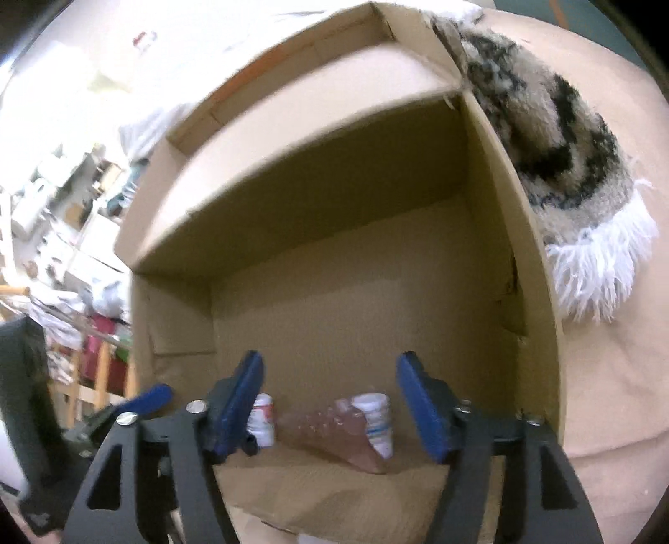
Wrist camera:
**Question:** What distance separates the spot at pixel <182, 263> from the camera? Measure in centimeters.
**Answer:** 19.8 cm

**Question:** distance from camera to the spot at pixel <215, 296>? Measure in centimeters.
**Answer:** 26.8 cm

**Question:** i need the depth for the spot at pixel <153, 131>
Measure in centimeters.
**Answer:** 36.8 cm

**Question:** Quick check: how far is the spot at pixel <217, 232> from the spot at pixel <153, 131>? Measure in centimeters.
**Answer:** 47.2 cm

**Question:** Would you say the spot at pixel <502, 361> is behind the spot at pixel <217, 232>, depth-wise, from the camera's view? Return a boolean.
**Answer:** False

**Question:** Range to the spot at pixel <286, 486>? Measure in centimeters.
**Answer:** 13.0 cm

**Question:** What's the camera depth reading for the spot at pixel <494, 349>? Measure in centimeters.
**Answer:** 14.1 cm

